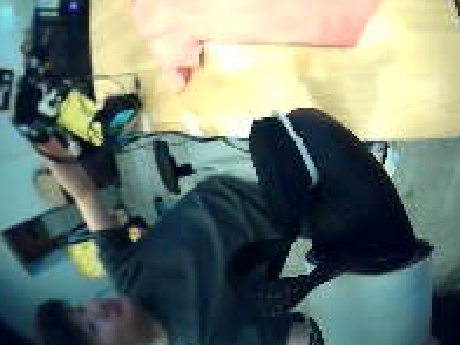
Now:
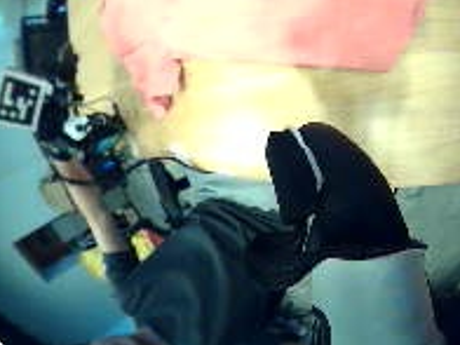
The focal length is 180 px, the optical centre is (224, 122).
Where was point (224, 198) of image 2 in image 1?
[224, 174]
